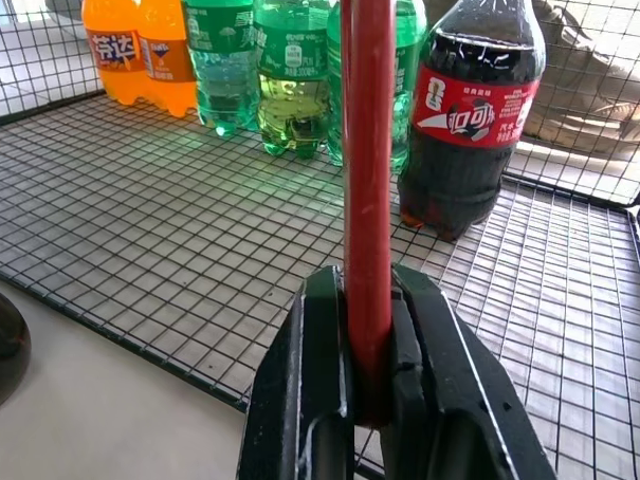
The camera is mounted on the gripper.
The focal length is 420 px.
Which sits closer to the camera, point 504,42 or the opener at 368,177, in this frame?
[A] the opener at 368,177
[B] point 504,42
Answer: A
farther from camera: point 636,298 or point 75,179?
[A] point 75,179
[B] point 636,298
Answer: A
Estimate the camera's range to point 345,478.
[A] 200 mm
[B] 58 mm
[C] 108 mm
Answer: B
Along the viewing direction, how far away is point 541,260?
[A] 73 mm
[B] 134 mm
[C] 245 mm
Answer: C
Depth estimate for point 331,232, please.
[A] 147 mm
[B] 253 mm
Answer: B
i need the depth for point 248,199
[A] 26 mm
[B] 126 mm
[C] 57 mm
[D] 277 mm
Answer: D
